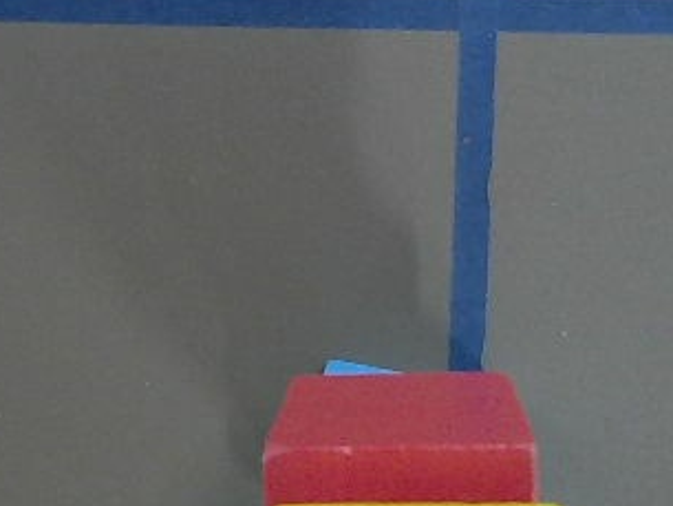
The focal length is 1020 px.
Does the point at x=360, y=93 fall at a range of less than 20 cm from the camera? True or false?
false
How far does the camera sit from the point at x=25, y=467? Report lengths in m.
0.29
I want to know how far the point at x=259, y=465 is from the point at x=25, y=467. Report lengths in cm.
7
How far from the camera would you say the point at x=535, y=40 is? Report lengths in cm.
27
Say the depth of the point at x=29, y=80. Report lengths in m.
0.28
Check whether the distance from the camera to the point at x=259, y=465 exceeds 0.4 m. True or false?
false
